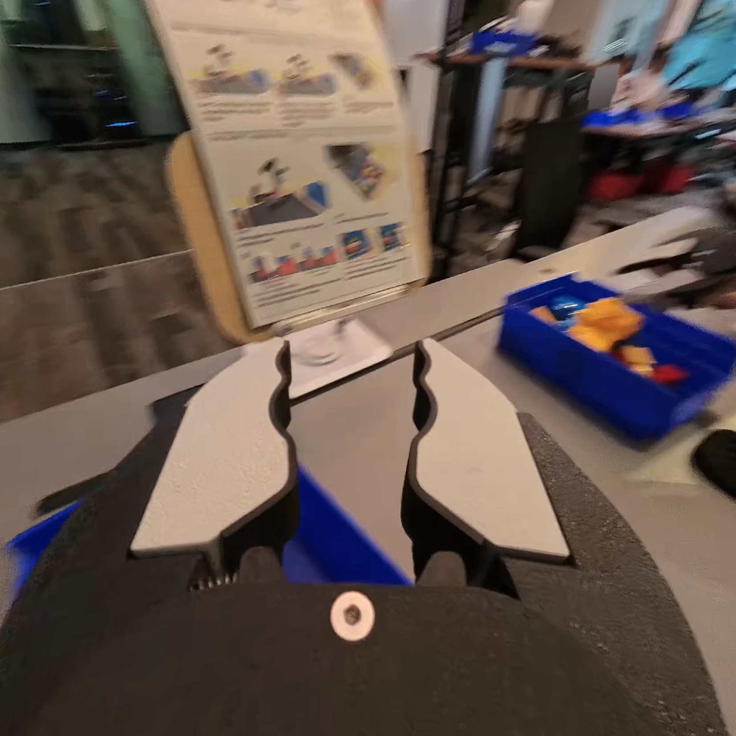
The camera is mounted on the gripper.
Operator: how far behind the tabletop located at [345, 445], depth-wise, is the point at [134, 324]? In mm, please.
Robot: 1391
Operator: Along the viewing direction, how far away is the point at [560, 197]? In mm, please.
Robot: 1494
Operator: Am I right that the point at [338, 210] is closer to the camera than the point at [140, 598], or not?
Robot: No.
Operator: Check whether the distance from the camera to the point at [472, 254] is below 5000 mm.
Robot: Yes.
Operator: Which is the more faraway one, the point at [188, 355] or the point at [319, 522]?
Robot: point at [188, 355]
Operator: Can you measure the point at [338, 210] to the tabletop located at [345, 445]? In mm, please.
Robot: 310
